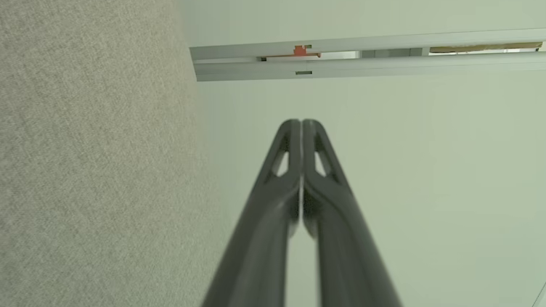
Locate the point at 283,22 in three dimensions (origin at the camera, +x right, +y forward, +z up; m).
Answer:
(0.021, 0.687, 0.266)

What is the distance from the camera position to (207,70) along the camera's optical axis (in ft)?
2.517

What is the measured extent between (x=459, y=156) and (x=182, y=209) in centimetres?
68.0

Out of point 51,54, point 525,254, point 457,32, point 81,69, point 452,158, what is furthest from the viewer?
point 525,254

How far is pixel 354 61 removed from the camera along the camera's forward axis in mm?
719

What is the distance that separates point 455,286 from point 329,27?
854 millimetres

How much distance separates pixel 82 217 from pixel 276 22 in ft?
1.865

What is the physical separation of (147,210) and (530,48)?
755 millimetres

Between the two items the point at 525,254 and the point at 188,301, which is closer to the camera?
the point at 188,301

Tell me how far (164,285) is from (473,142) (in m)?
0.722

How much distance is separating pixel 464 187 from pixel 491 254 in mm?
253

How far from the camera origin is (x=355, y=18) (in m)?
0.669

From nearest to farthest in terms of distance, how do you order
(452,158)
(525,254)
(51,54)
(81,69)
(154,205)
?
(51,54)
(81,69)
(154,205)
(452,158)
(525,254)

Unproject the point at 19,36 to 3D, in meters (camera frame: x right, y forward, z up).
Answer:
(-0.125, 0.171, 0.058)

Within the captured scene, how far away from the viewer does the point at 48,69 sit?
190 mm

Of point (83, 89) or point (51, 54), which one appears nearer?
point (51, 54)

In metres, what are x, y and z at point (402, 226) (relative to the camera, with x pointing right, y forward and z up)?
(0.345, 0.952, -0.190)

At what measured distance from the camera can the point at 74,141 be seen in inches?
8.35

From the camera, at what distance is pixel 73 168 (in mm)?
214

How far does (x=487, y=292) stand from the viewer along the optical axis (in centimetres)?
105.2

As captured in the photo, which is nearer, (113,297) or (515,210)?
(113,297)

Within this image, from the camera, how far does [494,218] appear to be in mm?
892

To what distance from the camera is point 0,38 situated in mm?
161
